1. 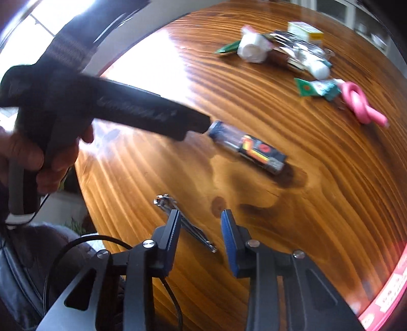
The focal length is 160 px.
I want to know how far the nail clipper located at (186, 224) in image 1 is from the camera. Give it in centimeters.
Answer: 14.4
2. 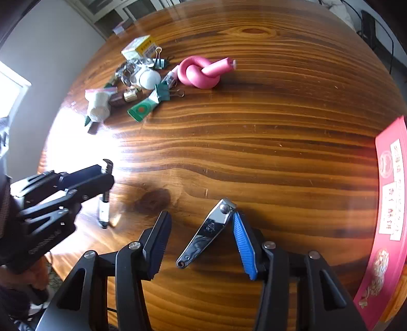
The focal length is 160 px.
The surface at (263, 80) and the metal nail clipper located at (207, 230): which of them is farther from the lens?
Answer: surface at (263, 80)
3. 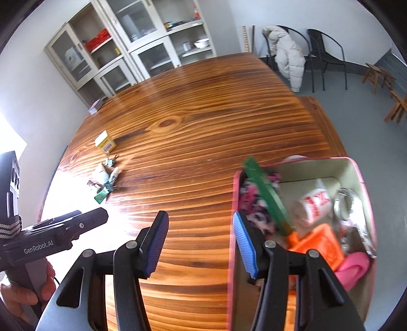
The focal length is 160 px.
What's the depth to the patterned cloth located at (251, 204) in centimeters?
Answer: 16.8
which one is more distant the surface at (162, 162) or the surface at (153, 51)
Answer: surface at (153, 51)
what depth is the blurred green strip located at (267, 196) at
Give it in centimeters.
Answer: 14.7
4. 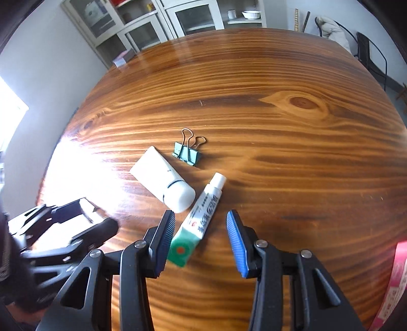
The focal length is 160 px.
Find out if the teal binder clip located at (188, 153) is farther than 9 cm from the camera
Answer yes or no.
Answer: yes
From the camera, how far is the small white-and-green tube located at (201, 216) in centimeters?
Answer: 13.2
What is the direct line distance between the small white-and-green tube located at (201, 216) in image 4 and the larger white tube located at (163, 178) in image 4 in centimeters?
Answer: 5.1
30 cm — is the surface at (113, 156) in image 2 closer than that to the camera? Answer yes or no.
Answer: yes
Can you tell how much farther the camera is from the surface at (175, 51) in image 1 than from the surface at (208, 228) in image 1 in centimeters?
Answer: 11.1
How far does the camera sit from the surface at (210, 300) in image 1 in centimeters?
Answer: 11.7
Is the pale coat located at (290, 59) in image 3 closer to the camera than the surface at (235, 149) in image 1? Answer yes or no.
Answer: no
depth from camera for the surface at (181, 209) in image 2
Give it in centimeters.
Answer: 13.5
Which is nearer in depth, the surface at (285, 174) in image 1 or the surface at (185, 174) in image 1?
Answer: surface at (285, 174) in image 1
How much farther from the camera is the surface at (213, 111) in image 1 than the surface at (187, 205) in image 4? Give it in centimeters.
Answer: 3.4
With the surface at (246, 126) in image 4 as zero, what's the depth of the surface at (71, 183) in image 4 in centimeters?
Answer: 6.1
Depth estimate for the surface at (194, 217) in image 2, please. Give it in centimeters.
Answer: 12.9
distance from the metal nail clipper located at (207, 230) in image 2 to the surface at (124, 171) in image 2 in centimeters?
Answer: 12.0
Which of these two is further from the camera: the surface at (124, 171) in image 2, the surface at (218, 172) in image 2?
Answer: surface at (124, 171) in image 2
